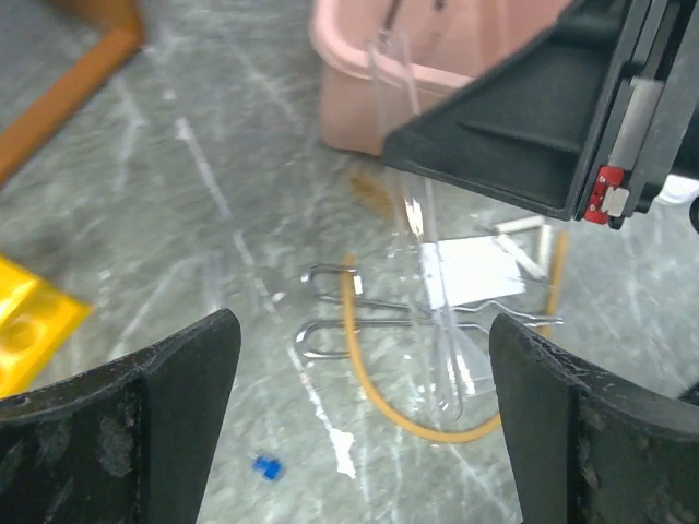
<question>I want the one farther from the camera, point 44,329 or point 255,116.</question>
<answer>point 255,116</answer>
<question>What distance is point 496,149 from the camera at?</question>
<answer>175 mm</answer>
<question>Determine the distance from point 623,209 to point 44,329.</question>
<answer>354 mm</answer>
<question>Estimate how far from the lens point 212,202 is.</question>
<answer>399 mm</answer>
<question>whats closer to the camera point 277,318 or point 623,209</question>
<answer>point 623,209</answer>
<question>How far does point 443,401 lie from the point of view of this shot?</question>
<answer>390 mm</answer>
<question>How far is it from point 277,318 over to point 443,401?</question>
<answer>154 mm</answer>
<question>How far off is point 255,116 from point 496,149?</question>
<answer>305 mm</answer>
